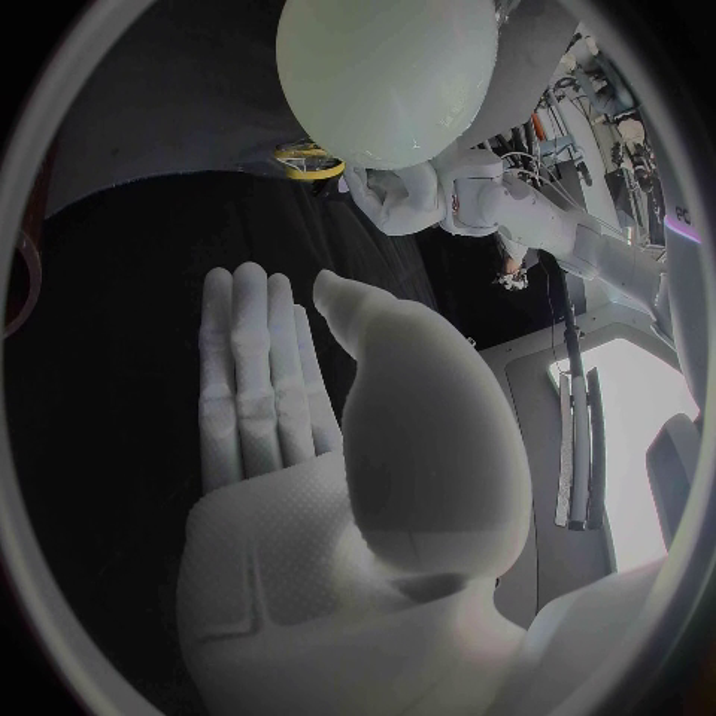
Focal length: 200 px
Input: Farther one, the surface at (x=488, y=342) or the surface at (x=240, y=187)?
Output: the surface at (x=488, y=342)
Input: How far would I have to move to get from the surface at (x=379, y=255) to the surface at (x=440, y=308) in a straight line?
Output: 1.66 metres
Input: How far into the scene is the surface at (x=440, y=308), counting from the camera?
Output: 2.66 metres
